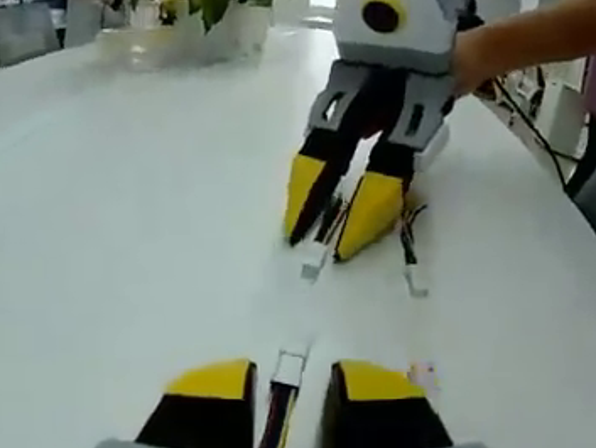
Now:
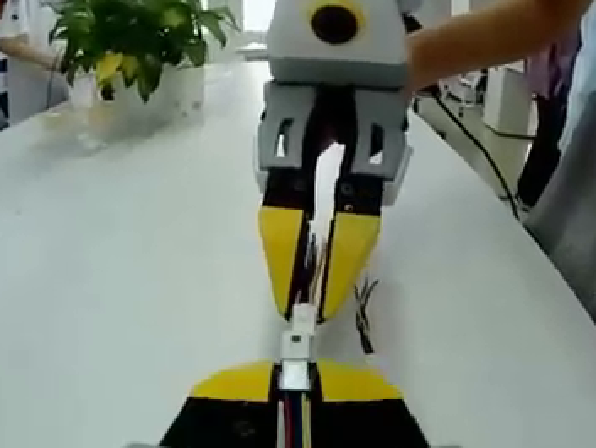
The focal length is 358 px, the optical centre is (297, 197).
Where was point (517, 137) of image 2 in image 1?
[564, 157]
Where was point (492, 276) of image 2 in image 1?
[539, 237]
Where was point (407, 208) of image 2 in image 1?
[458, 163]
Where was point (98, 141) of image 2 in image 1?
[151, 65]
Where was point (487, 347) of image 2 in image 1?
[532, 299]
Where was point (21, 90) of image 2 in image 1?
[78, 26]
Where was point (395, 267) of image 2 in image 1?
[442, 206]
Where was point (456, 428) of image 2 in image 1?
[496, 374]
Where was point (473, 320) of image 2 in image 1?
[519, 270]
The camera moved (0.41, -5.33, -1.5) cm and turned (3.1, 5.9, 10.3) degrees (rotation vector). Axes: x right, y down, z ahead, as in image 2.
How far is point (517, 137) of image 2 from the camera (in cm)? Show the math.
In image 1: (564, 157)
Lens distortion: too large to triangulate
Estimated depth ≈ 319.7 cm
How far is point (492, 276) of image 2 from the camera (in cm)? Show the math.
In image 1: (539, 237)
Lens distortion: too large to triangulate
Estimated depth ≈ 25.9 cm
